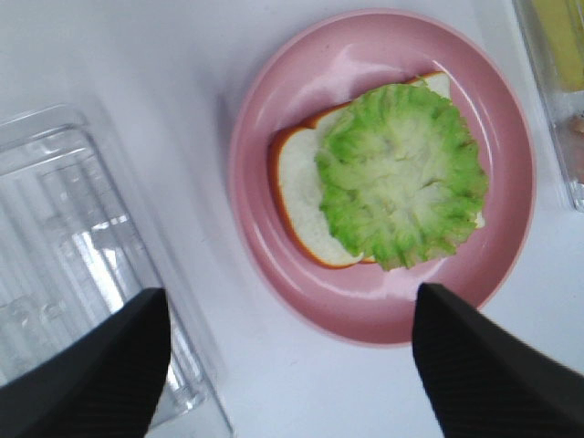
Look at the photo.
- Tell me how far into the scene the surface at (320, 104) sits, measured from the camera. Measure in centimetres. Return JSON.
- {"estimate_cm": 28.8}
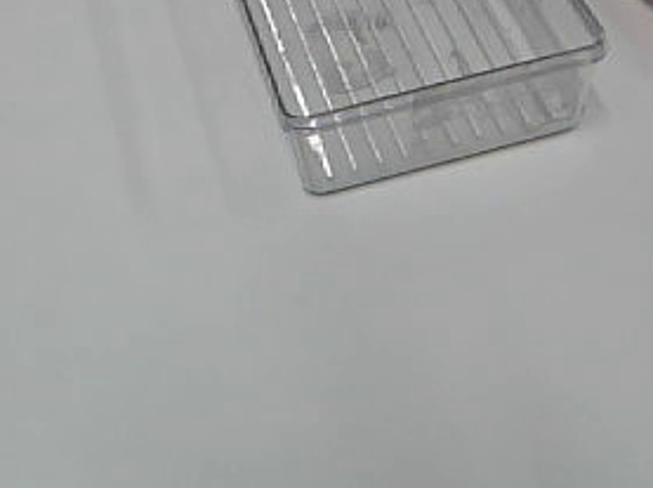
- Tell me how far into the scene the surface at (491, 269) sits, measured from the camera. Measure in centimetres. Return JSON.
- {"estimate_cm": 44.5}
